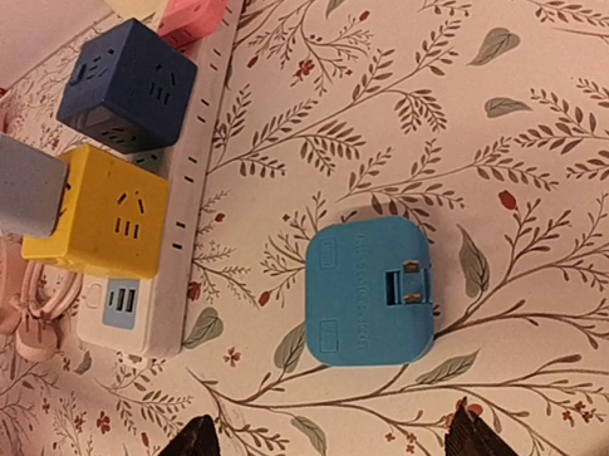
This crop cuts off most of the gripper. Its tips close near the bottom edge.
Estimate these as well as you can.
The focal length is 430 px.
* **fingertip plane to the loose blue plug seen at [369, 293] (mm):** 87
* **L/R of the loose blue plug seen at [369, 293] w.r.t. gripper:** right
